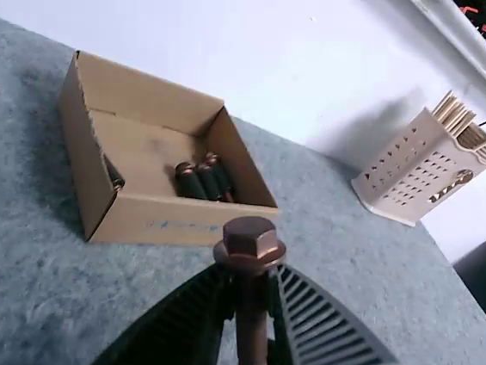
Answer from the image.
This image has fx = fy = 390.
How long is the beige perforated holder in centimeters? Roughly is fine. Digits only.
20
Which object, the beige perforated holder or the cardboard box, has more distance to the camera?
beige perforated holder
